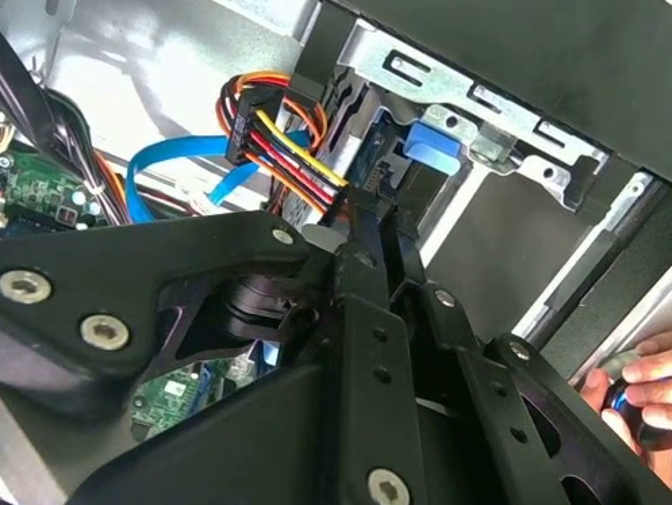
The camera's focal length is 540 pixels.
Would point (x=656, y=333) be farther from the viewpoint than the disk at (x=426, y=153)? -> yes
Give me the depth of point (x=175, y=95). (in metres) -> 0.303 metres
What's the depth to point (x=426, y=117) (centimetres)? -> 15.5 centimetres
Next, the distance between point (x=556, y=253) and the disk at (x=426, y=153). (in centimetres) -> 6.4 centimetres
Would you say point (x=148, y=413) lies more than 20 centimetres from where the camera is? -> yes
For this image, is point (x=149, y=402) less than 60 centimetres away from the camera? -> yes
